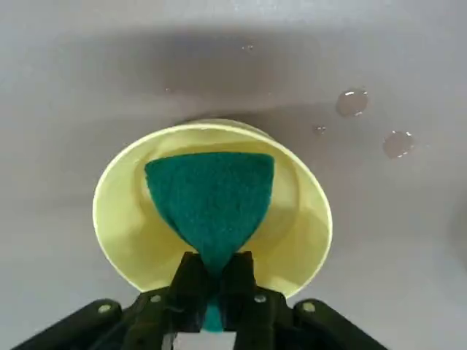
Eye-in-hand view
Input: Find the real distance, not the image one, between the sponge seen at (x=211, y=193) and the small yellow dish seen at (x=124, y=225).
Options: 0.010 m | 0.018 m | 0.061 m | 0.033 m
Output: 0.061 m
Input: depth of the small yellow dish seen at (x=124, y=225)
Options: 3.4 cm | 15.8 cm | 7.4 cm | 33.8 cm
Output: 15.8 cm
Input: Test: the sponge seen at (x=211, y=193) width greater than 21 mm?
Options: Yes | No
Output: Yes
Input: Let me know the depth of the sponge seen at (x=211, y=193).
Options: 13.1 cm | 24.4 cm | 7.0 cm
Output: 13.1 cm
